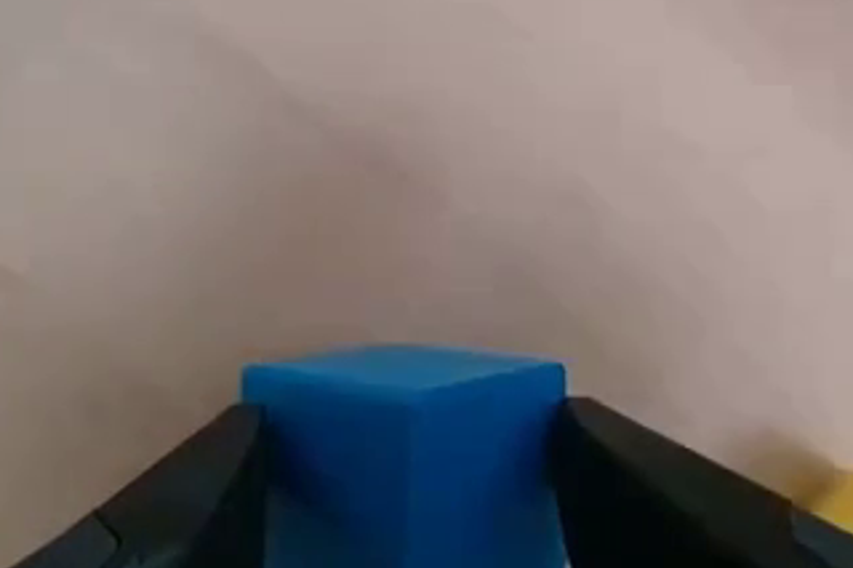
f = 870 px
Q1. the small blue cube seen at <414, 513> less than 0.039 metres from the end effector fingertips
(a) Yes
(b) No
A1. (a)

